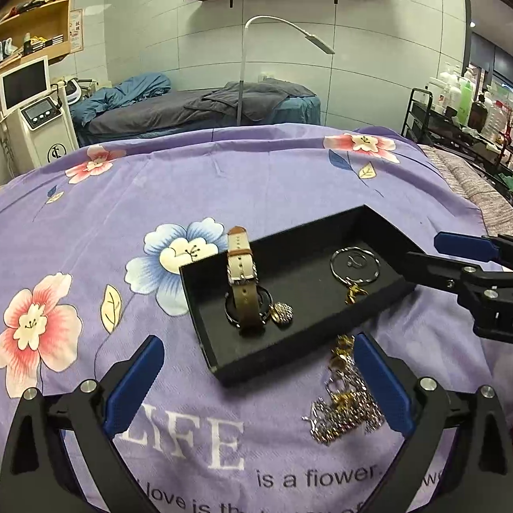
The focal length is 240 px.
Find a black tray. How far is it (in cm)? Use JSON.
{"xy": [291, 259], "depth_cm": 23.2}
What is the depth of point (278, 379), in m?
0.16
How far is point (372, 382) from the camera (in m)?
0.09
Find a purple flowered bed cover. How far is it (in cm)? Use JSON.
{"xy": [80, 251], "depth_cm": 25.8}
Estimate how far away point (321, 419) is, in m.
0.14
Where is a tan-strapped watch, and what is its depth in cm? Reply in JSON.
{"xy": [242, 273], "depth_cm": 16.3}
